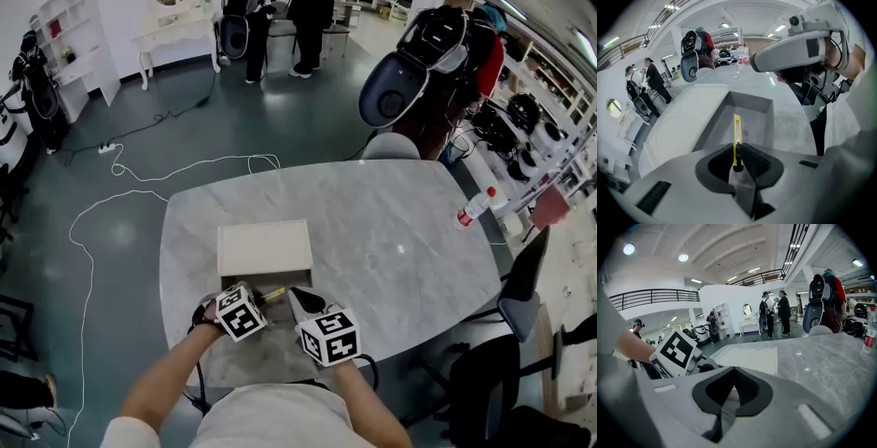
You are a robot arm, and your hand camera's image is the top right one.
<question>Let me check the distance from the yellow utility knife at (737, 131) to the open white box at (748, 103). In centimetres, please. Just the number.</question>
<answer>10.0</answer>
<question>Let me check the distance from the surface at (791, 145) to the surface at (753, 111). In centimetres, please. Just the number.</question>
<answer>14.6</answer>
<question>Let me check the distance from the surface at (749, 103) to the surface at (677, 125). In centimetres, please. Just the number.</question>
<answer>19.0</answer>
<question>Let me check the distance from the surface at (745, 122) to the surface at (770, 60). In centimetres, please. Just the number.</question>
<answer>15.3</answer>
